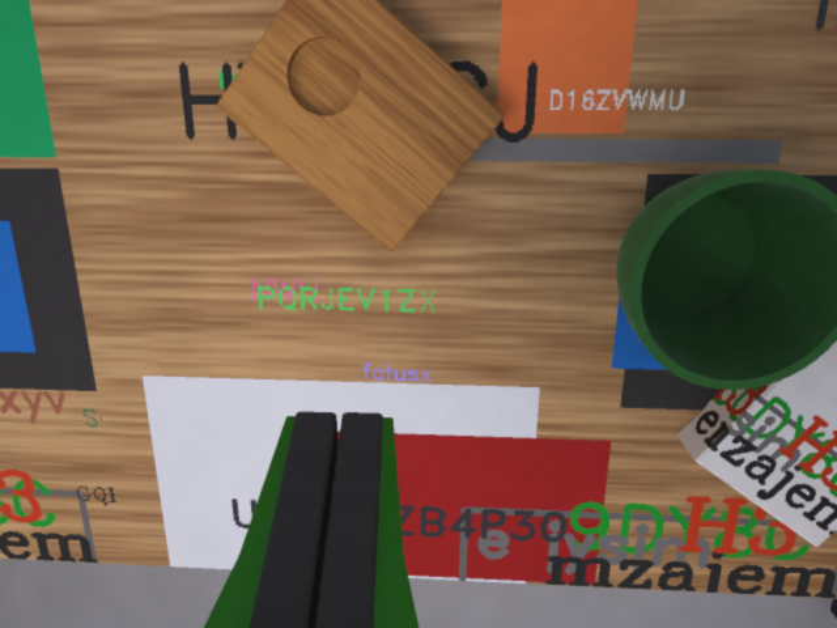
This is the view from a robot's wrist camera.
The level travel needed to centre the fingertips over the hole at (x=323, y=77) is 7.1 cm.
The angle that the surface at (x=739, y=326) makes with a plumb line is 16 degrees.
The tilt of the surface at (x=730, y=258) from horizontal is 0 degrees.
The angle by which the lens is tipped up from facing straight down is 18 degrees.
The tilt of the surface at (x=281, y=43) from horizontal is 0 degrees.
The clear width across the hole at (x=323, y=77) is 2.0 cm.
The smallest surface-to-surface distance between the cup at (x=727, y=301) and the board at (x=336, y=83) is 4.4 cm.
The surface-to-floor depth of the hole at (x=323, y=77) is 0.3 cm.
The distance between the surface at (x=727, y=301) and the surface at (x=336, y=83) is 12.9 cm.
